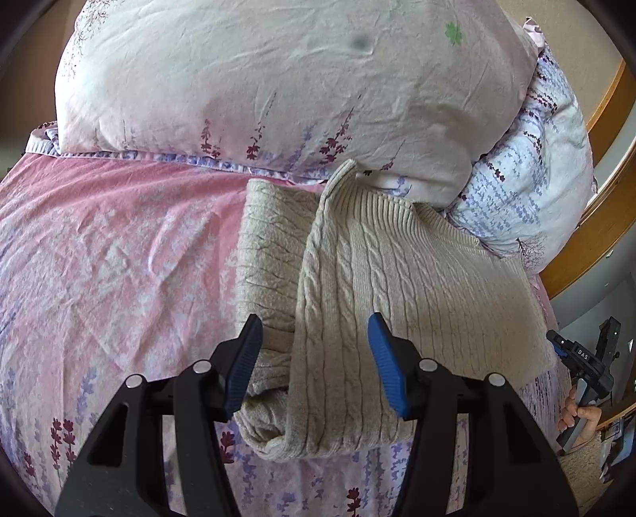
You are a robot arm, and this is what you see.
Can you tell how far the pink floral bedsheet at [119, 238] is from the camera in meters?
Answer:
0.130 m
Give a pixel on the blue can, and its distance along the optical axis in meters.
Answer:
No blue can in this image
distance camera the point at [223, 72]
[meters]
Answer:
0.115 m
